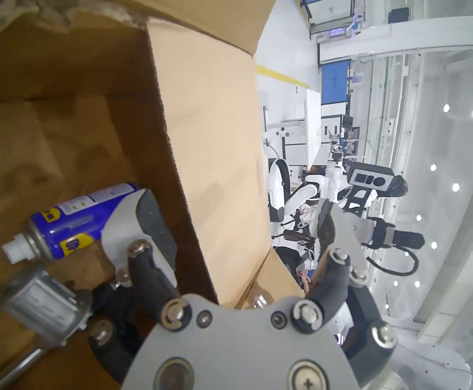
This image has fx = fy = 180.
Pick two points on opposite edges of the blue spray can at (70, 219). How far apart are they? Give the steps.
True size ≈ 4.2 cm
Opposite edges: (64, 202), (81, 248)
Size in the image = √((81 - 64)² + (248 - 202)²) = 49 px
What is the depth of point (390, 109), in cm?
473.2
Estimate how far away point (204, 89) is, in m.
0.108
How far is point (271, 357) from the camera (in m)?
0.048
